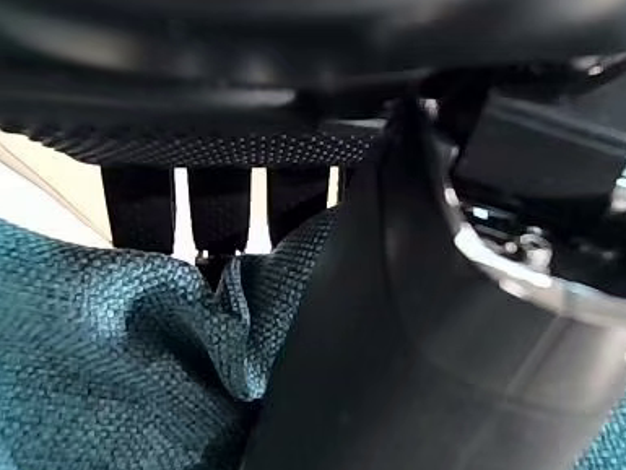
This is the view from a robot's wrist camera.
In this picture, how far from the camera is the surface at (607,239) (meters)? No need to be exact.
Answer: ~0.06 meters
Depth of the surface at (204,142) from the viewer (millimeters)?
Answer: ~81 millimeters
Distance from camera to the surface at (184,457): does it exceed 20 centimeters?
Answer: nope
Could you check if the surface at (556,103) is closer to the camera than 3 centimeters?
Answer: nope
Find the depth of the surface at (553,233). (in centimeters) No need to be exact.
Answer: ~7 centimeters
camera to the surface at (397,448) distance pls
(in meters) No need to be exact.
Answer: ~0.07 meters
